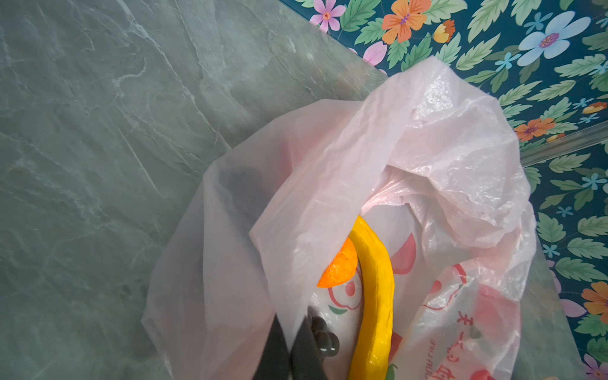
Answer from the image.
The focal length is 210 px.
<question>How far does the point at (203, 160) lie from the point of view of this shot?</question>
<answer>The point at (203, 160) sits 20cm from the camera.</answer>
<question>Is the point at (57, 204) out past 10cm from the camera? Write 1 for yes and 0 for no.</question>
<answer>1</answer>
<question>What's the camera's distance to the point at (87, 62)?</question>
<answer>The distance between the lens and the point at (87, 62) is 18cm.</answer>
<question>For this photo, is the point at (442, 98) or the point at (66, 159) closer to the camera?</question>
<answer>Of the point at (66, 159) and the point at (442, 98), the one nearer the lens is the point at (66, 159).</answer>
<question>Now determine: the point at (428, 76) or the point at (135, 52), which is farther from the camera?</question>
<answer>When the point at (428, 76) and the point at (135, 52) are compared by camera distance, the farther is the point at (135, 52).</answer>
